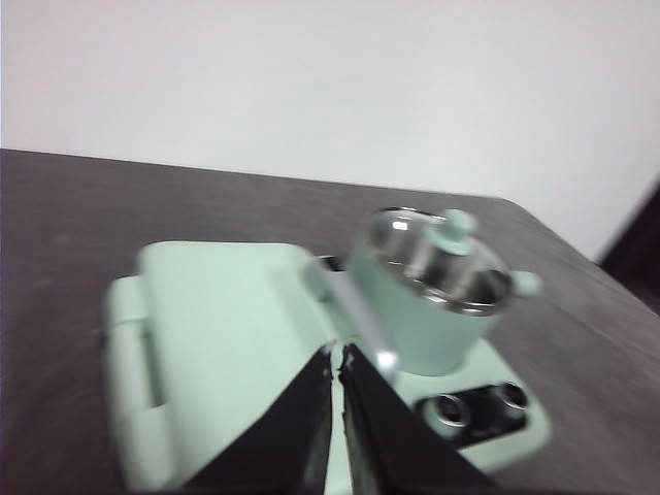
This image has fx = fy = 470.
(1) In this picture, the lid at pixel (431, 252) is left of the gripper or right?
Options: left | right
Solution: right
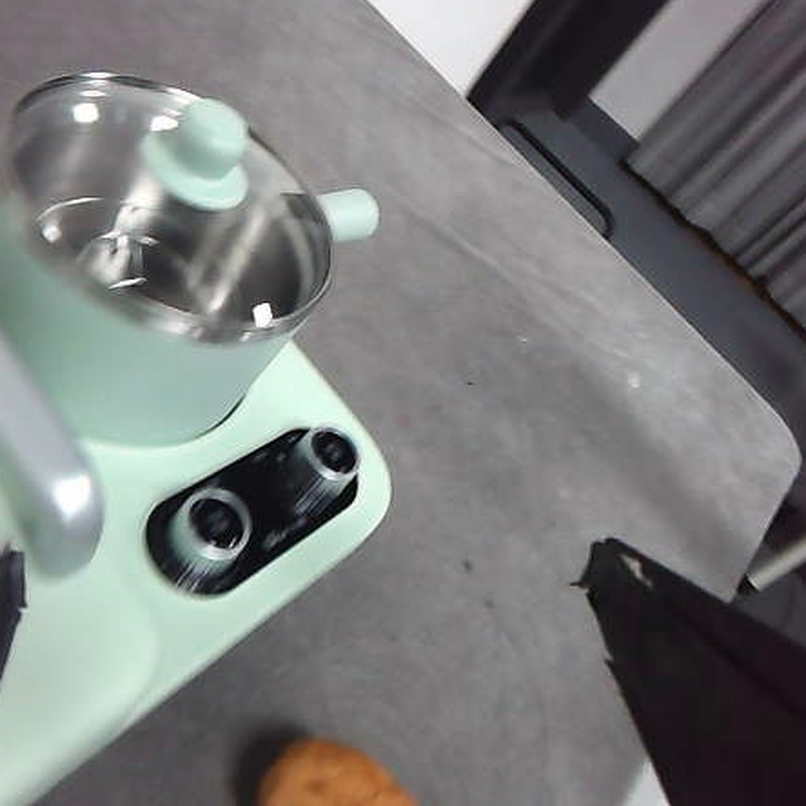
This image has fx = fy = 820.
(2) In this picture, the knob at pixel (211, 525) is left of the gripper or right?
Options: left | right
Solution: left
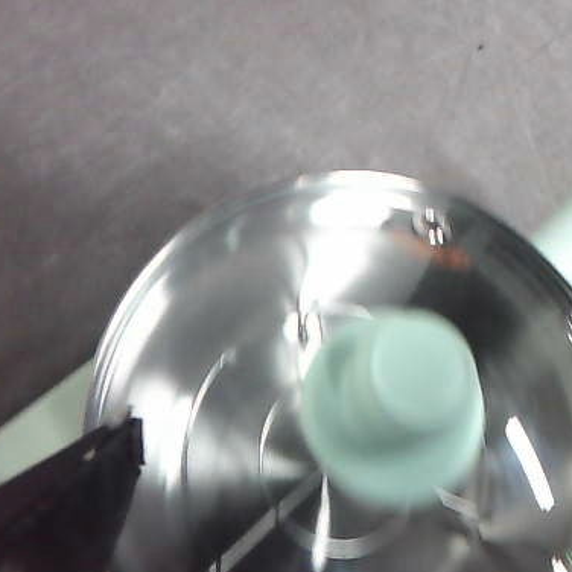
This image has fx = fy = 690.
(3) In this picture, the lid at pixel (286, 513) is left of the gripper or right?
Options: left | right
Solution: left
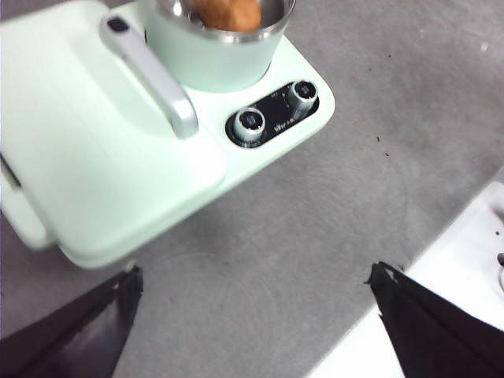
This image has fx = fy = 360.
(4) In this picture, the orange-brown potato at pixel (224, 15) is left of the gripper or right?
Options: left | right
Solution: left
